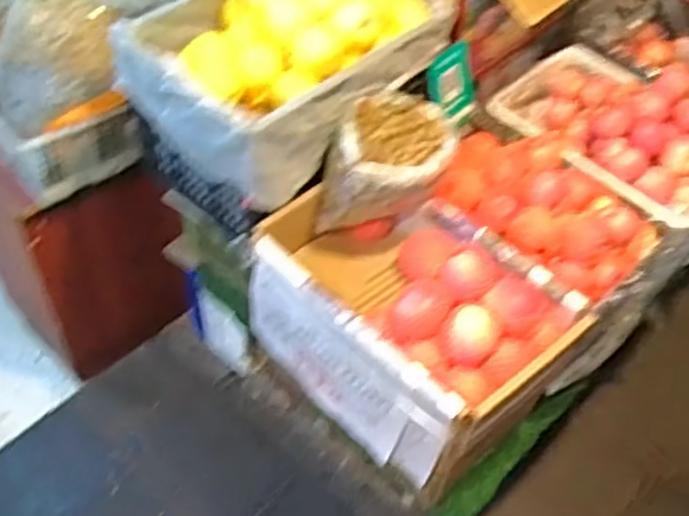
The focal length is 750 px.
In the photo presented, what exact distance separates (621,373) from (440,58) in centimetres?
89.8

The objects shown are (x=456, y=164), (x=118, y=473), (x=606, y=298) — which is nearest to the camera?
(x=606, y=298)

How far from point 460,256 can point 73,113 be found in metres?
0.684

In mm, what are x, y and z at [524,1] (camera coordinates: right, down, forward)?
(310, -439, 1358)

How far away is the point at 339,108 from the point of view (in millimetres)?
1200

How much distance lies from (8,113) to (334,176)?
57.5cm

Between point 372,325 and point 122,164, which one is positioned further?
point 122,164

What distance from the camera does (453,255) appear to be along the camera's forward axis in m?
1.188

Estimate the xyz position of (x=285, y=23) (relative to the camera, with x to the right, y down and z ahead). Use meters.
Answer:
(-0.093, -0.364, 1.213)

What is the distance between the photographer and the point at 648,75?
5.222ft

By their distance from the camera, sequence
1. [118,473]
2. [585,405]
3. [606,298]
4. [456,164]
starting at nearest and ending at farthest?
[606,298]
[456,164]
[118,473]
[585,405]

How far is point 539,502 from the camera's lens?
159.7 centimetres

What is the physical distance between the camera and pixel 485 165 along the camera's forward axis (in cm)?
137.8

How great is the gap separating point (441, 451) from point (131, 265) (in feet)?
2.762

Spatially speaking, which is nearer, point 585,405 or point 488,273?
point 488,273

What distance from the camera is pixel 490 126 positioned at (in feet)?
5.004

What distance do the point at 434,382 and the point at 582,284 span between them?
371mm

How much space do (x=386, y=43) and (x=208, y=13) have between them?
0.314 m

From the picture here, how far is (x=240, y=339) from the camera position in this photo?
1653 millimetres

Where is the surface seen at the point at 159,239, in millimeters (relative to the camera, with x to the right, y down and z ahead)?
(-406, -40, 1649)

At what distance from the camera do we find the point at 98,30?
1.284m

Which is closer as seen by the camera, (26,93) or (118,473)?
(26,93)

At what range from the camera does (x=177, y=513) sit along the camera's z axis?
1496 mm
